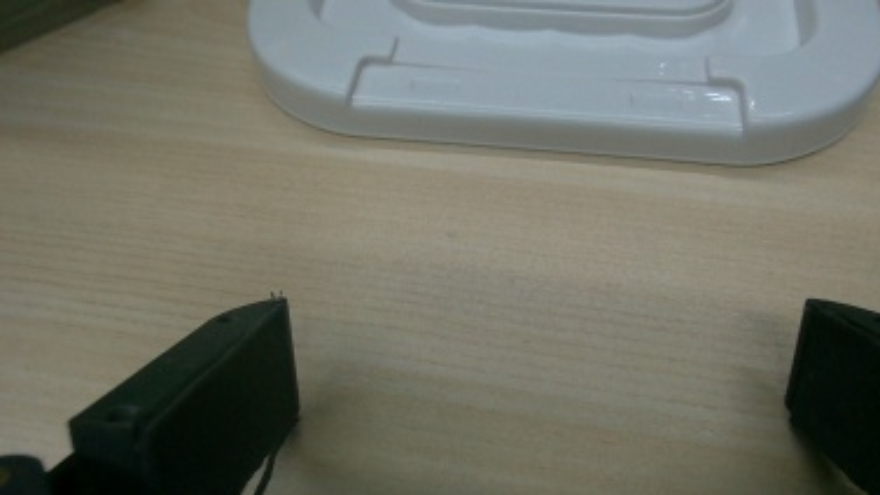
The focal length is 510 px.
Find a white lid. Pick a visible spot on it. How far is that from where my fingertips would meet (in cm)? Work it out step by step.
Where the fingertips would meet: at (534, 309), depth ~ 11.2 cm
White lid: at (703, 80), depth ~ 12.4 cm
Ahead = object depth - fingertip depth = 12.4 - 11.2 = 1.2 cm
Right of the fingertips ~ 4.3 cm
Down from the fingertips ~ -5.5 cm
Distance = sqrt(ahead**2 + right**2 + down**2) = sqrt(1.2**2 + 4.3**2 + (-5.5)**2) = 7.1 cm
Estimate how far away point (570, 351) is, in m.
0.104
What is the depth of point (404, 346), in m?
0.105
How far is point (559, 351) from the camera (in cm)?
10.4
